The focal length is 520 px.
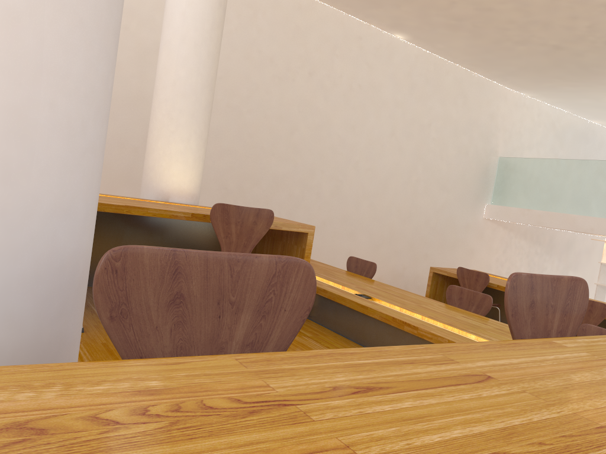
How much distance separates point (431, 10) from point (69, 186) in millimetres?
5886

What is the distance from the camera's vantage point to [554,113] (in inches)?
354

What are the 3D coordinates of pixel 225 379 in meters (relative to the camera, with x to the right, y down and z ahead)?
(-0.08, 0.16, 0.55)

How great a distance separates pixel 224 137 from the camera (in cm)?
571

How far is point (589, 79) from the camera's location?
7125 millimetres

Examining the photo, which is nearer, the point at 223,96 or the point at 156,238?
the point at 156,238

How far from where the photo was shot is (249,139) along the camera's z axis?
231 inches

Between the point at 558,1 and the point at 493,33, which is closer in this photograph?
the point at 558,1

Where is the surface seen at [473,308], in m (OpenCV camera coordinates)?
(1.17, 0.56, 3.61)

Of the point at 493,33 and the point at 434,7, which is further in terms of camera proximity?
the point at 493,33

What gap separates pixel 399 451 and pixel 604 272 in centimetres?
886

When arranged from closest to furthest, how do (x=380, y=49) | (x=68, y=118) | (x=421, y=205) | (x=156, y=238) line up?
(x=68, y=118) → (x=156, y=238) → (x=380, y=49) → (x=421, y=205)

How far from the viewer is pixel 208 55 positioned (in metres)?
3.69

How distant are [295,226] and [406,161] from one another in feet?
14.0

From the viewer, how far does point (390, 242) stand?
7.29m

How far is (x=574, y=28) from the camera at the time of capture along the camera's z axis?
5.74 meters

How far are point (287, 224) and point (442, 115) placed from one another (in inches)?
195

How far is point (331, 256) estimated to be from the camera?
22.1 feet

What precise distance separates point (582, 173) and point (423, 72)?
8.47ft

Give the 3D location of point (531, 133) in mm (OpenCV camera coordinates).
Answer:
(3799, -1548, 8716)

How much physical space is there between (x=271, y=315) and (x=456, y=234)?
750cm

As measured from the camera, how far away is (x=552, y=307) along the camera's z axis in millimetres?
1431

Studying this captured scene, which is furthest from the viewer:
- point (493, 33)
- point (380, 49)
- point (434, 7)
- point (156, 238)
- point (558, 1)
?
point (380, 49)
